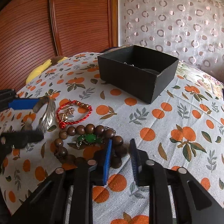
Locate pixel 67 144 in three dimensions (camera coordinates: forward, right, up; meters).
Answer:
(0.133, -0.063, -0.044)

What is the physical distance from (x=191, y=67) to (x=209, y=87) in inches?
13.96

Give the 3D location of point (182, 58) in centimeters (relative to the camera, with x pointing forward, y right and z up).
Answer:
(143.2, 126.0, 99.5)

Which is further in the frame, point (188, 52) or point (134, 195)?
point (188, 52)

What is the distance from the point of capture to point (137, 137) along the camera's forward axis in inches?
5.22

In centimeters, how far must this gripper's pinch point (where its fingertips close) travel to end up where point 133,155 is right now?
3.6

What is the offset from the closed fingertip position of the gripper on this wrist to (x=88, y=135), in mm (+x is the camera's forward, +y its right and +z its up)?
(7, -44, 11)

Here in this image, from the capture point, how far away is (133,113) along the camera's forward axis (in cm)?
16.0

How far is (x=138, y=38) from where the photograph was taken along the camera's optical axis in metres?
1.692

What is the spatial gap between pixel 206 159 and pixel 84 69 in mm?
339

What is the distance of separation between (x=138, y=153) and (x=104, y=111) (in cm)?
9.5

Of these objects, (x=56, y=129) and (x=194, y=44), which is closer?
(x=56, y=129)

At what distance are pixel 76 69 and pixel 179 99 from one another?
0.912ft

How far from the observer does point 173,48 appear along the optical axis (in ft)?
4.688

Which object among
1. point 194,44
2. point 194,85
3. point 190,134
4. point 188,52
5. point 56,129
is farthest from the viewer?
point 188,52

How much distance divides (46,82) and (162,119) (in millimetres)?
311

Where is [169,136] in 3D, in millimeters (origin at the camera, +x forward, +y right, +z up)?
(128, 79, -34)

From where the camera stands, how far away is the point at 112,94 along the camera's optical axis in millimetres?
194

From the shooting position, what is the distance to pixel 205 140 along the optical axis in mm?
112

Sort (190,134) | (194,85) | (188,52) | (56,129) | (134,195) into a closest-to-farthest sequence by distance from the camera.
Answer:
(134,195)
(190,134)
(56,129)
(194,85)
(188,52)

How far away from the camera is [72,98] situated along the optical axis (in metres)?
0.196

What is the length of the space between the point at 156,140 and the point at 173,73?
156 mm

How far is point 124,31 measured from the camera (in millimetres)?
1753

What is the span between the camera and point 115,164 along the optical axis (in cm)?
10.7

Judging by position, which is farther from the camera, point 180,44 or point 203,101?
point 180,44

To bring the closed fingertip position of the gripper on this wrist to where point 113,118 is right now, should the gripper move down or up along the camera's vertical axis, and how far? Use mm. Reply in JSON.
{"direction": "up", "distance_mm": 32}

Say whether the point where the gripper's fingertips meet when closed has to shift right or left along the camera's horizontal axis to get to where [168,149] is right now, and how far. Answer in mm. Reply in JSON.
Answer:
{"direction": "right", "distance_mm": 61}
